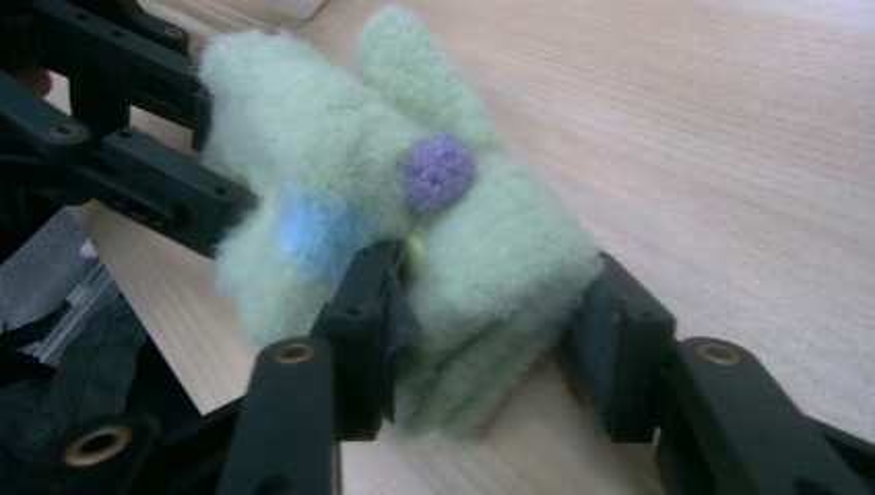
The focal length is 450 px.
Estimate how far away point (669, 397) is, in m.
0.068
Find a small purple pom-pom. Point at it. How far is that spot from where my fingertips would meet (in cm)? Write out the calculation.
Where the fingertips would meet: at (472, 273), depth ≈ 11.2 cm
Small purple pom-pom: at (438, 163), depth ≈ 9.0 cm
Ahead = object depth − fingertip depth = 9.0 − 11.2 = -2.2 cm
Right of the fingertips ≈ -0.8 cm
Down from the fingertips ≈ -2.3 cm
Total distance = √(ahead² + right² + down²) = √((-2.2)² + (-0.8)² + (-2.3)²) = 3.3 cm
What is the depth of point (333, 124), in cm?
10.7
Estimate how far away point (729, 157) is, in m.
0.111
